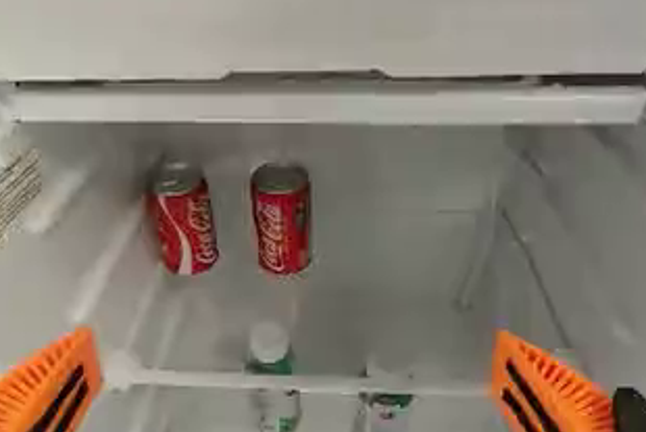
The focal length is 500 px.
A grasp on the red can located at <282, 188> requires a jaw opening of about 0.05 meters.
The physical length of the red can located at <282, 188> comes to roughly 0.11 meters.
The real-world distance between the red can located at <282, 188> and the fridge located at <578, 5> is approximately 0.29 meters.
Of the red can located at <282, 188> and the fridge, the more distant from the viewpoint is the red can.
